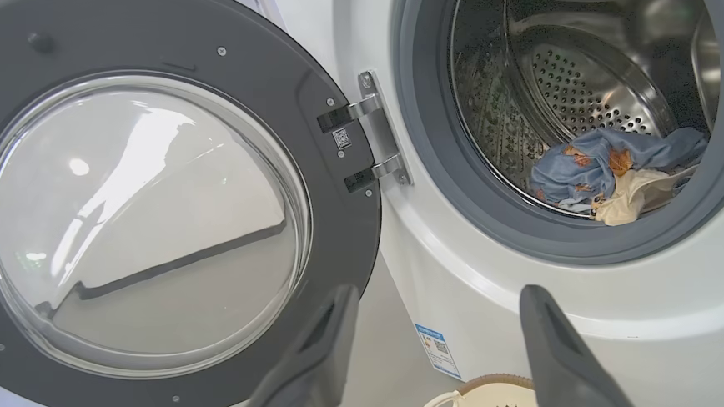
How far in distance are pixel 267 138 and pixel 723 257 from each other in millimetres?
401

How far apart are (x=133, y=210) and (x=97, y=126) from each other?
0.075 m

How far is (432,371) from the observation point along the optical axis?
706 millimetres

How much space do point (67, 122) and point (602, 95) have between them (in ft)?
2.029

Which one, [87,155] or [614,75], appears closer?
[87,155]

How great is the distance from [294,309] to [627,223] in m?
0.355

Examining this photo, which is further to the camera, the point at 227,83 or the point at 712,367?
the point at 227,83

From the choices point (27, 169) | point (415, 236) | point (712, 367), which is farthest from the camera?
point (415, 236)

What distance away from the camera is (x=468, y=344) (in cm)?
54.3

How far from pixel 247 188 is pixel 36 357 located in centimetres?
24.5

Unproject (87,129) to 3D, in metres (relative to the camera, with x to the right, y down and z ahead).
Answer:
(-0.228, -0.061, 0.380)

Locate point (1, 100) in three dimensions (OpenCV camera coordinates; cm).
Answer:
(-29.1, -8.3, 37.2)

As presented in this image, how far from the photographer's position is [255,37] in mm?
402

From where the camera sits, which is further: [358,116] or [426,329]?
[426,329]

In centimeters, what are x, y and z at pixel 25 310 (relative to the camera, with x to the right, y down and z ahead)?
(-29.0, 9.4, 38.6)

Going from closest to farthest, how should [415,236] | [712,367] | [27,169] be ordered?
[712,367]
[27,169]
[415,236]

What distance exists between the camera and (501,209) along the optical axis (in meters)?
0.430

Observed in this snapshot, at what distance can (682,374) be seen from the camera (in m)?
0.306

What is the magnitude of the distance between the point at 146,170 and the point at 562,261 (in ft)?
1.283

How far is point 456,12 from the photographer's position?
400 mm

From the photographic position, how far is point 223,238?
1.377 ft

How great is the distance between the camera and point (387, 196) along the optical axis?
50.9 centimetres

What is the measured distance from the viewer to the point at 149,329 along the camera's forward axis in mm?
413
